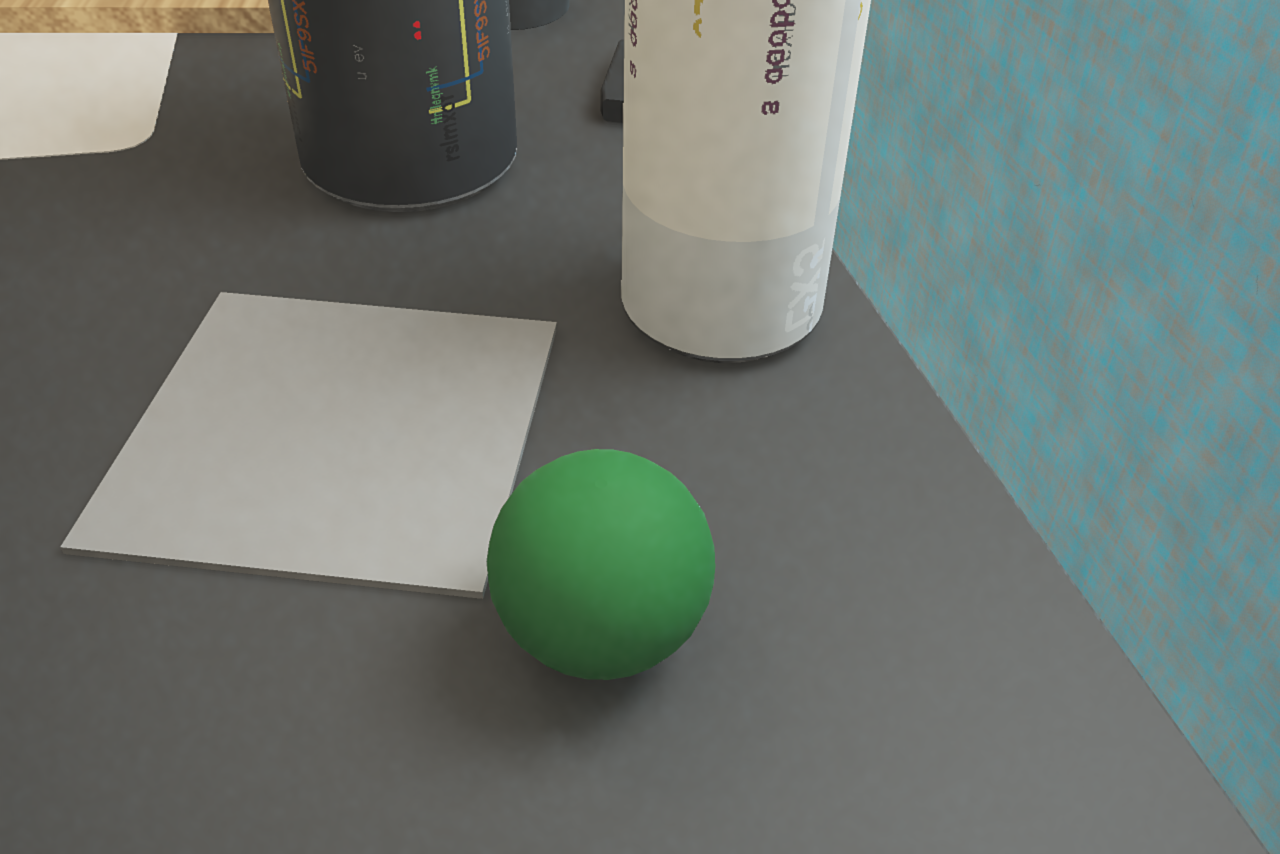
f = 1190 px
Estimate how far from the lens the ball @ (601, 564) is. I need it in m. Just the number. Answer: 0.203
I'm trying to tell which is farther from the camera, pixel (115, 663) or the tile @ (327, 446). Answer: tile @ (327, 446)
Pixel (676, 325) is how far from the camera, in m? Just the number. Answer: 0.292
